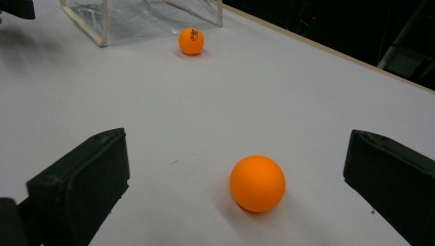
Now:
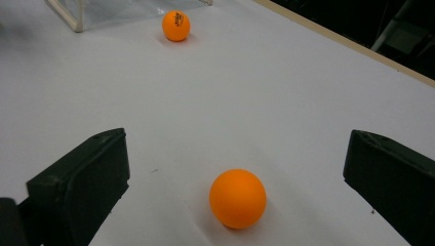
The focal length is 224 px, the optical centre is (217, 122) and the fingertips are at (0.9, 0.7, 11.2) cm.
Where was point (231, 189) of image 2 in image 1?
[251, 173]
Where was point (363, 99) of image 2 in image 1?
[368, 105]
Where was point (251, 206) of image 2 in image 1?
[271, 189]
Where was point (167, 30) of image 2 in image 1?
[183, 44]
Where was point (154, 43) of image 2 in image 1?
[171, 56]
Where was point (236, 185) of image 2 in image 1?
[256, 169]
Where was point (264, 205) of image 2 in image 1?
[283, 188]
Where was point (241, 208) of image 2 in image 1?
[262, 189]
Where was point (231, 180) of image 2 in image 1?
[251, 165]
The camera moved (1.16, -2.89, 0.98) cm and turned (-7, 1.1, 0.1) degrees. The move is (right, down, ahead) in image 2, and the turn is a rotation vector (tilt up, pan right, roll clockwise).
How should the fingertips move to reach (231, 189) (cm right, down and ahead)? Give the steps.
In image 1: (251, 173)
Lens distortion: small
Without the rotation = (251, 173) rotated by (7, -1.1, -0.1) degrees = (246, 145)
Disparity in y = 145 - 189 = -44 px
Pixels from centre = 145 - 122 = 23 px
Depth = (focal length · move down - pixels from centre · move ahead) / disparity = (224 · (-2.89) - 23 · 0.98) / (-44) = (-647.36 - 22.54) / (-44) = -669.9 / (-44) = 15.2 cm
Right of the camera = (x - centre x) · depth / focal length = (231 - 217) · 15.2 / 224 = 0.9 cm
Down from the camera = (y - centre y) · depth / focal length = (189 - 122) · 15.2 / 224 = 4.5 cm
Offset = (right, down, depth) - fingertips = (0.9, 4.5, 15.2) - (0.9, 0.7, 11.2) = (0.0, 3.8, 4.0) cm
Would the fingertips close on that exact spot? no
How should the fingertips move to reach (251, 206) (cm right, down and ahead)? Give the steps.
In image 1: (271, 189)
Lens distortion: small
Without the rotation = (271, 189) rotated by (7, -1.1, -0.1) degrees = (265, 160)
Disparity in y = 160 - 206 = -46 px
Pixels from centre = 160 - 122 = 38 px
Depth = (focal length · move down - pixels from centre · move ahead) / disparity = (224 · (-2.89) - 38 · 0.98) / (-46) = (-647.36 - 37.24) / (-46) = -684.6 / (-46) = 14.9 cm
Right of the camera = (x - centre x) · depth / focal length = (251 - 217) · 14.9 / 224 = 2.3 cm
Down from the camera = (y - centre y) · depth / focal length = (206 - 122) · 14.9 / 224 = 5.6 cm
Offset = (right, down, depth) - fingertips = (2.3, 5.6, 14.9) - (0.9, 0.7, 11.2) = (1.4, 4.9, 3.7) cm
Would the fingertips close on that exact spot? no
